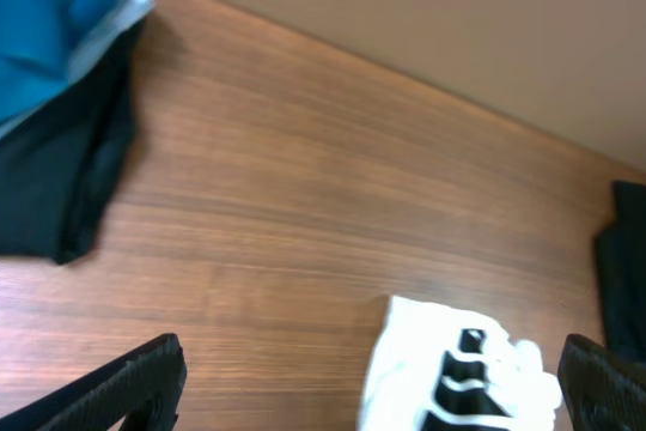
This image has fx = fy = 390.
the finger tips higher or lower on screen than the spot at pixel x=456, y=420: Higher.
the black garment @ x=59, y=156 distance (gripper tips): 30cm.
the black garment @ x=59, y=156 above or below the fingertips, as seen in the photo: Above.
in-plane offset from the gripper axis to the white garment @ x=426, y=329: 5cm to the right and 19cm down.
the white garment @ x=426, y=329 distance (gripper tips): 29cm.
